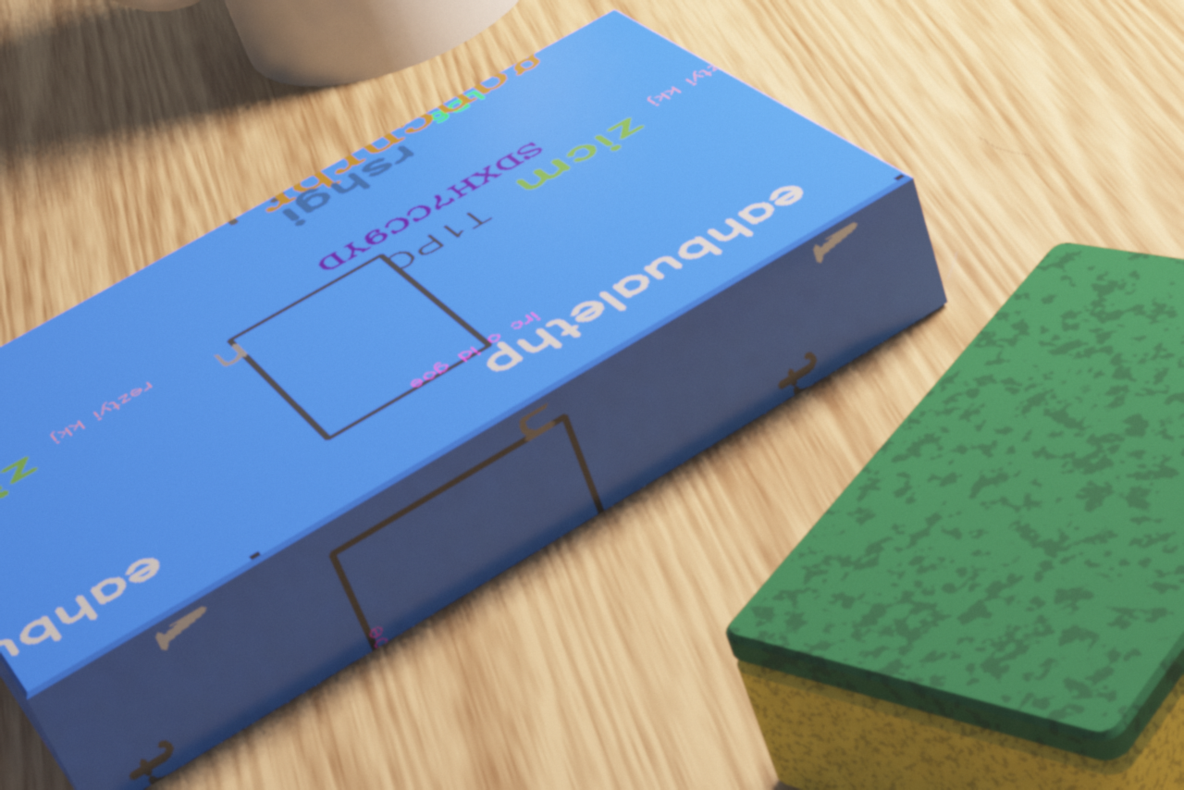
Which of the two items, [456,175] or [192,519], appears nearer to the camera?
[192,519]

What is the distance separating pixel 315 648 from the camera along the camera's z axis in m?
0.520

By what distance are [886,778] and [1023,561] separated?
41 millimetres

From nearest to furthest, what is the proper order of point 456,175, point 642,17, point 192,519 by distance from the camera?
point 192,519
point 456,175
point 642,17

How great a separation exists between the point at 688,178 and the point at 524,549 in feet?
0.291

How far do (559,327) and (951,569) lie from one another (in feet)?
0.407

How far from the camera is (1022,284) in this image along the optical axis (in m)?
0.498

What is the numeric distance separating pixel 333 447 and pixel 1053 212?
16.2 centimetres

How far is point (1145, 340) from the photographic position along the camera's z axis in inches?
18.63

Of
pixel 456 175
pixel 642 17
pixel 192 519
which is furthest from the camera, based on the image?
pixel 642 17

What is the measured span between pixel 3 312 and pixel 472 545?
203 mm

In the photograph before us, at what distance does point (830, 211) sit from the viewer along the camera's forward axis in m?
0.542

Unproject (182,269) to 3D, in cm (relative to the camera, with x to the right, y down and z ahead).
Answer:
(-8.9, -2.7, 60.3)

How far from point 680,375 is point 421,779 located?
9.7cm

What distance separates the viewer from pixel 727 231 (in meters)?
0.548

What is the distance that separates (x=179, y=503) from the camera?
20.81 inches

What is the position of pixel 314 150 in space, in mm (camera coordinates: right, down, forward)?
(-71, -62, 701)

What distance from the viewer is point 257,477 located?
1.731 feet

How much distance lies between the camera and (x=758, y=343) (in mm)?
542

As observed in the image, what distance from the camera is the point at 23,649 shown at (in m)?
0.505

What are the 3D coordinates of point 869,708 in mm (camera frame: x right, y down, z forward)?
(43, 49, 432)

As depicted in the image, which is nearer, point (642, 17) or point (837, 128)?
point (837, 128)
